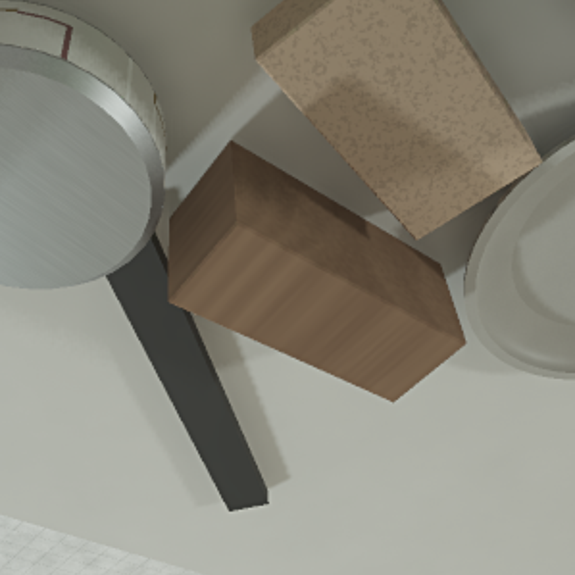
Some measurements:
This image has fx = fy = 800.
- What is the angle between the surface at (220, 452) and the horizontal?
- 0 degrees
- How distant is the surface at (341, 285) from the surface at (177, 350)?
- 0.095 meters
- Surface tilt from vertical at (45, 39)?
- 0 degrees
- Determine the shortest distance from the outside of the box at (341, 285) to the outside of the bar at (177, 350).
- 0.007 meters
